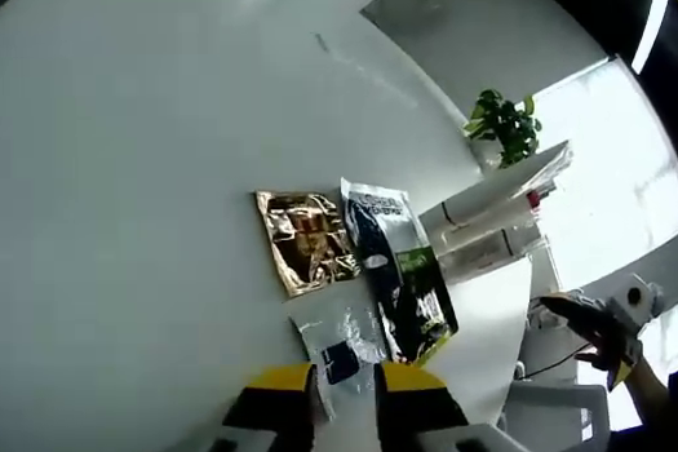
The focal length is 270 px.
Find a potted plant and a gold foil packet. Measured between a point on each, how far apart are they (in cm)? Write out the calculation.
Potted plant: pixel (503, 127), depth: about 85.7 cm
Gold foil packet: pixel (305, 226), depth: about 16.4 cm
Offset in the image plane: about 75.0 cm
Depth offset = 85.7 - 16.4 = 69.3 cm
Straight-line distance = sqrt(offset in the image plane^2 + depth offset^2) = sqrt(75.0^2 + 69.3^2) = 102.1 cm
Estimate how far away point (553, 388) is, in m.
0.31
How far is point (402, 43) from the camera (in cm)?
249.8
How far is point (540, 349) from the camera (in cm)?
158.3
